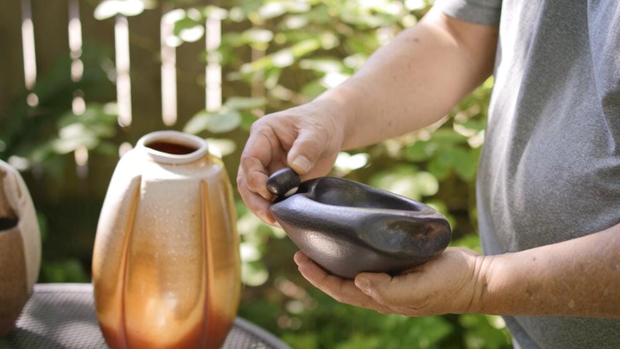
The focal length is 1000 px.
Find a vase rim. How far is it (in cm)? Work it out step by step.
Location: (173, 141)
Endpoints: (136, 144), (208, 149)
Apparent span = sqrt((208 - 136)^2 + (149 - 144)^2) = 72 px
True span ≈ 8.5 cm
Depth = focal length * true span / apparent span = 1000 * 8.5 / 72 = 118.1 cm
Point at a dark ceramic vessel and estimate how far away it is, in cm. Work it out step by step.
Location: (360, 227)
Endpoints: (270, 209), (447, 243)
Apparent span = sqrt((447 - 270)^2 + (243 - 209)^2) = 180 px
True span ≈ 17.0 cm
Depth = focal length * true span / apparent span = 1000 * 17.0 / 180 = 94.4 cm
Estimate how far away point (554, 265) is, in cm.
93.4
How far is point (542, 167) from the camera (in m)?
1.048
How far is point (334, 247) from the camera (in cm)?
94.3
